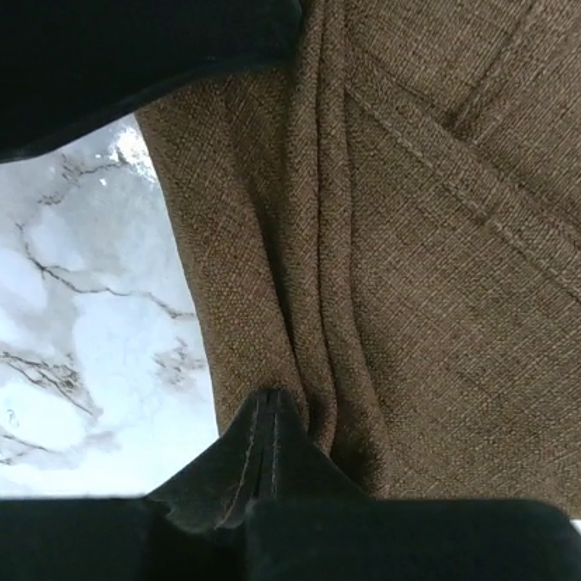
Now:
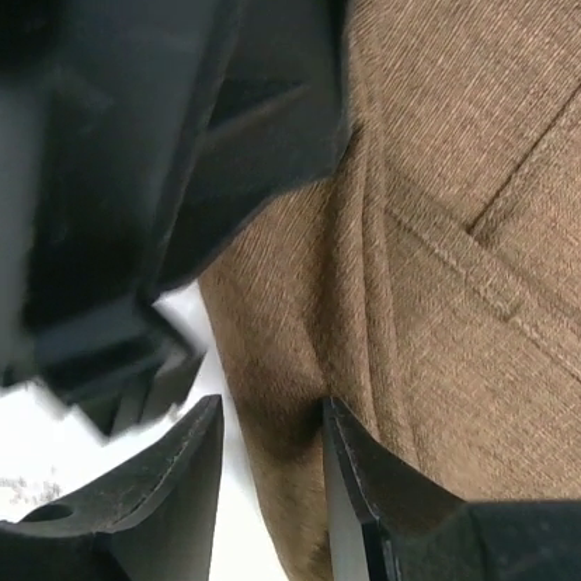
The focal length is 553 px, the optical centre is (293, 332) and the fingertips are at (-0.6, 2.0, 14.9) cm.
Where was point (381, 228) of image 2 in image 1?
[339, 115]
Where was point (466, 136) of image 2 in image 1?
[445, 4]
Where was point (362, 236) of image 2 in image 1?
[316, 125]
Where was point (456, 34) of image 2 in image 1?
out of view
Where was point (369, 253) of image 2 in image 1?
[325, 144]
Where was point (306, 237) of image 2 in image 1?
[266, 130]
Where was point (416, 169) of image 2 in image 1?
[387, 47]
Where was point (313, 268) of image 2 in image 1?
[274, 162]
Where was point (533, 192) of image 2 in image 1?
[526, 69]
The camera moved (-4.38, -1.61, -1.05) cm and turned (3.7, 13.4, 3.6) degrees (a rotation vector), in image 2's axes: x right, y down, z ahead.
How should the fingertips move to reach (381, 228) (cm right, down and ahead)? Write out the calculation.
Match in image 1: (339, 115)
Lens distortion: small
With the camera's turn undone = (339, 115) rotated by (-3.7, -13.4, -3.6) degrees = (197, 155)
Disparity in x = 197 - 381 = -184 px
Pixels from centre = 197 - 293 = -96 px
Depth = (focal length * move right - pixels from centre * move ahead) / disparity = (553 * (-4.38) - (-96) * (-1.05)) / (-184) = (-2422.14 - 100.8) / (-184) = -2522.94 / (-184) = 13.7 cm
Right of the camera = (x - centre x) * depth / focal length = (381 - 293) * 13.7 / 553 = 2.2 cm
Down from the camera = (y - centre y) * depth / focal length = (228 - 332) * 13.7 / 553 = -2.6 cm
Offset = (right, down, depth) - fingertips = (2.2, -2.6, 13.7) - (-0.6, 2.0, 14.9) = (2.8, -4.6, -1.2) cm
Between the fingers? no
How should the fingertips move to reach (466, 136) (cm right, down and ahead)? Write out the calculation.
Match in image 1: (445, 4)
Lens distortion: small
With the camera's turn undone = (445, 4) rotated by (-3.7, -13.4, -3.6) degrees = (291, 55)
Disparity in x = 291 - 466 = -175 px
Pixels from centre = 291 - 293 = -2 px
Depth = (focal length * move right - pixels from centre * move ahead) / disparity = (553 * (-4.38) - (-2) * (-1.05)) / (-175) = (-2422.14 - 2.1) / (-175) = -2424.24 / (-175) = 13.9 cm
Right of the camera = (x - centre x) * depth / focal length = (466 - 293) * 13.9 / 553 = 4.3 cm
Down from the camera = (y - centre y) * depth / focal length = (136 - 332) * 13.9 / 553 = -4.9 cm
Offset = (right, down, depth) - fingertips = (4.3, -4.9, 13.9) - (-0.6, 2.0, 14.9) = (4.9, -6.9, -1.0) cm
Between the fingers? no
